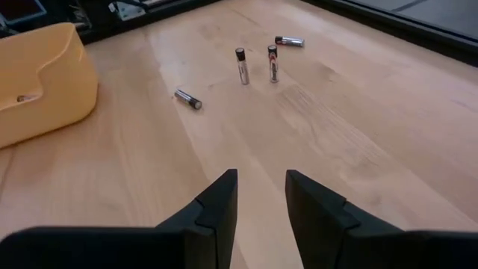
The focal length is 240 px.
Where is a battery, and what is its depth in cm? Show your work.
Pixel: (272, 48)
Endpoints: (272, 45), (274, 82)
Apparent size = √((274 - 272)² + (82 - 45)²) = 37 px
True size ≈ 4.4 cm
Distance = focal length · true size / apparent size = 240 · 4.4 / 37 = 28.5 cm
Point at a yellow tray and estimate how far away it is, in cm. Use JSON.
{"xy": [48, 78], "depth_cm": 24.7}
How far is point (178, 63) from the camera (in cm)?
36.5
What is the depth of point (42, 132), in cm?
27.5
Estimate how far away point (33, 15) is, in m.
1.89
